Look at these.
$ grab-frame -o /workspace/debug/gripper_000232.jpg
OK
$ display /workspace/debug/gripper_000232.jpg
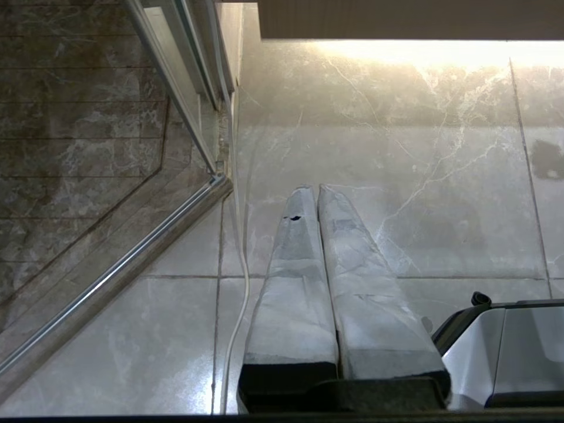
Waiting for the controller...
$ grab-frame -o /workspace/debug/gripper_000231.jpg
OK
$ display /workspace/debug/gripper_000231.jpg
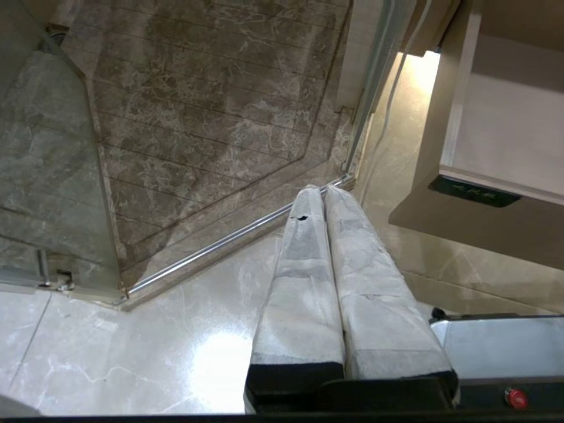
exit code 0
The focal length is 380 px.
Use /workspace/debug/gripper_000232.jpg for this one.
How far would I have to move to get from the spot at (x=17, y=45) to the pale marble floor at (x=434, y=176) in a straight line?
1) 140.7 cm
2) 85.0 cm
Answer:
2)
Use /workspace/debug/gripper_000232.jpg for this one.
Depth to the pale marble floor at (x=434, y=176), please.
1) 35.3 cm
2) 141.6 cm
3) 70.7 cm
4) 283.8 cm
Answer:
3)
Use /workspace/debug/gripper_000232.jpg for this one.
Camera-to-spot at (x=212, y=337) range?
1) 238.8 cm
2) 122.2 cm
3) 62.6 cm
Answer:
3)
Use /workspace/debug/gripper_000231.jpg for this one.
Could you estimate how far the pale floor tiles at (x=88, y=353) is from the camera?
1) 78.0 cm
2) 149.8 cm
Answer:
1)
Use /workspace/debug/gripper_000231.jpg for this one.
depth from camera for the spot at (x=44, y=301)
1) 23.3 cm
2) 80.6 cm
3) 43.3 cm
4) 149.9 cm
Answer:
2)
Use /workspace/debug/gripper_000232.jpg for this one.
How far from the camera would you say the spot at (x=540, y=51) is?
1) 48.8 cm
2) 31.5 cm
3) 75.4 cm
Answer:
3)
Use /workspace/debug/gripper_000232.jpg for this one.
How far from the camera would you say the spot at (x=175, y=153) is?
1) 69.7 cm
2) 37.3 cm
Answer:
1)
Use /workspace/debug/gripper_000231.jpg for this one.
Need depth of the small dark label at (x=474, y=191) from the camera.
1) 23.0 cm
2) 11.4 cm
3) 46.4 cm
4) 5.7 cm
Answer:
3)
